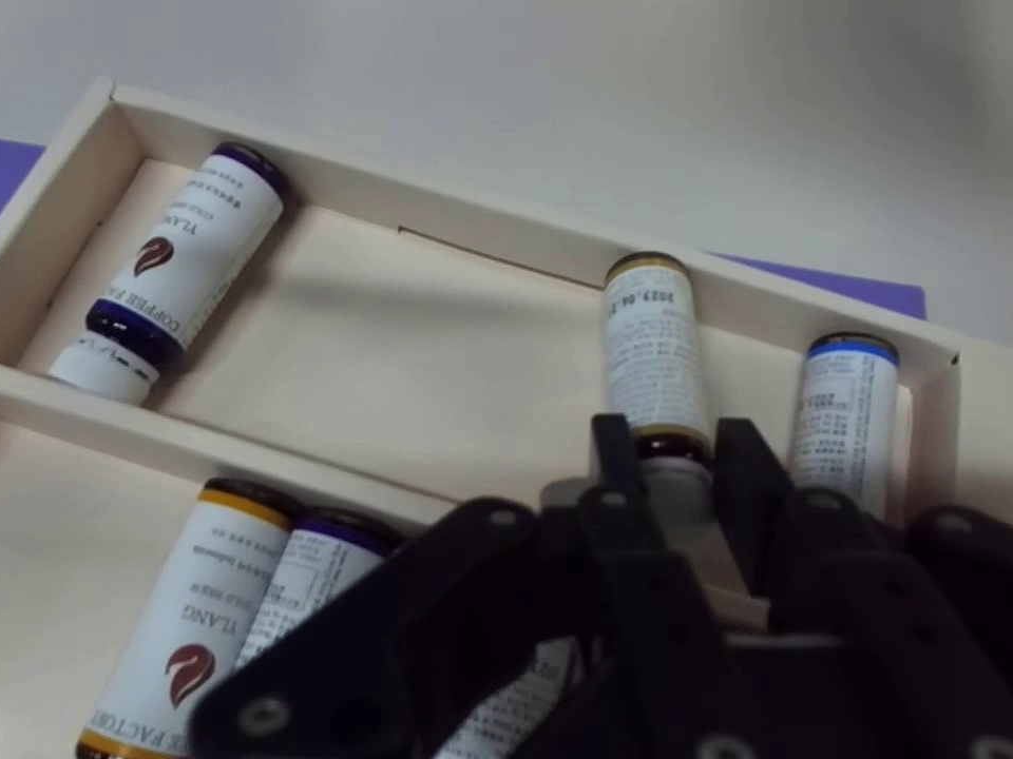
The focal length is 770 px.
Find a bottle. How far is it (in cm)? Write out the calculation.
Pixel: (159, 298)
Endpoints: (92, 392), (263, 157)
Span in the image = sqrt((263 - 92)**2 + (392 - 157)**2) = 291 px
Actual span ~ 7.7 cm
Depth = focal length * actual span / span in the image = 770 * 7.7 / 291 = 20.4 cm
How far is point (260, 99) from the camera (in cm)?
25.3
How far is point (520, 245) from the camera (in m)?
0.225
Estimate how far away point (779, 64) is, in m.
0.285
